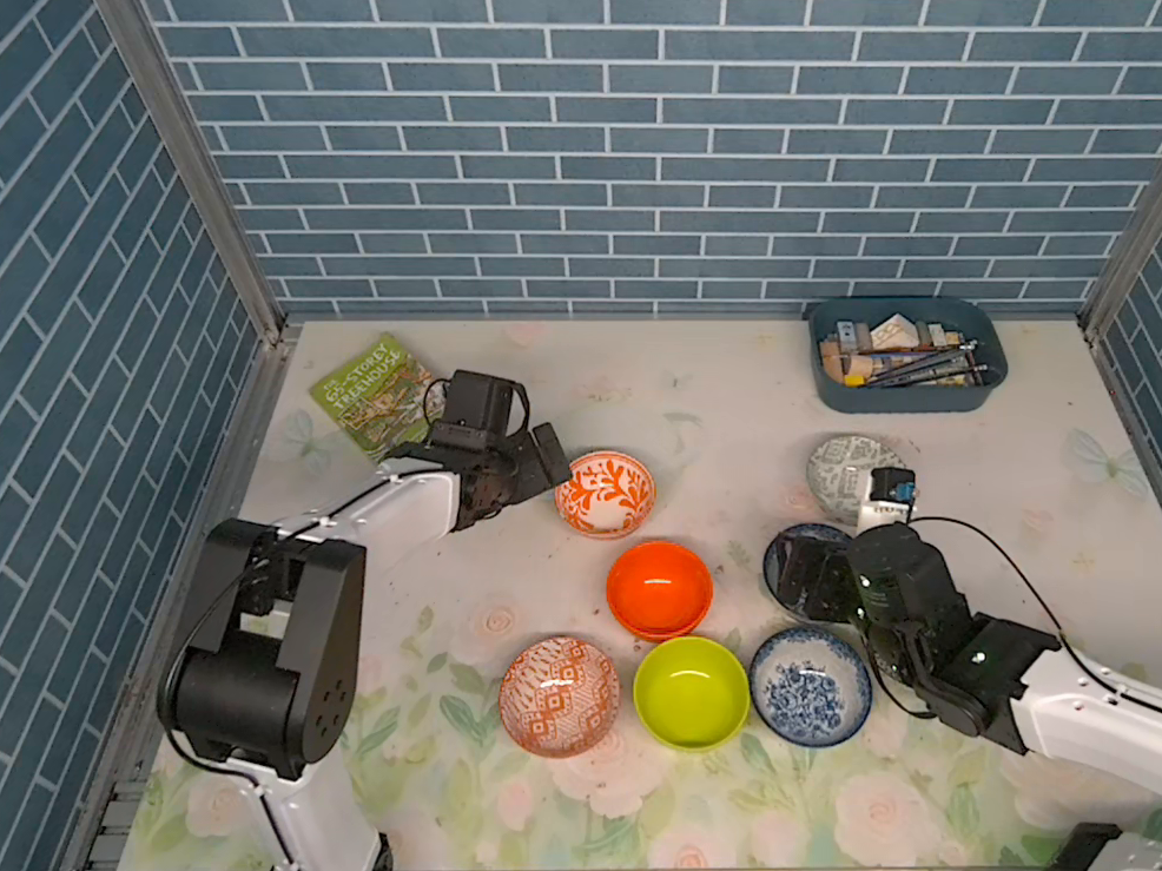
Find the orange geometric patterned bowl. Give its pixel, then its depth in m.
(560, 698), 0.879 m
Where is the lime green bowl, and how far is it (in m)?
(691, 692), 0.884 m
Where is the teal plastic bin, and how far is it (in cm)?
(875, 355), 116.3 cm
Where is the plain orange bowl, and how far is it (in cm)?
(659, 591), 93.1 cm
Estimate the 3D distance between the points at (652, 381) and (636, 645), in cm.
37.1
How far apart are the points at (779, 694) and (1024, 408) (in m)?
0.533
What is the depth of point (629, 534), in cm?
96.5
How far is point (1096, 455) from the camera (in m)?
1.096
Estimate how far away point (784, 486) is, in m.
1.055
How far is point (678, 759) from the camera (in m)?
0.850
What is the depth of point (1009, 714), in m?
0.588
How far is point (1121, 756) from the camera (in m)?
0.536
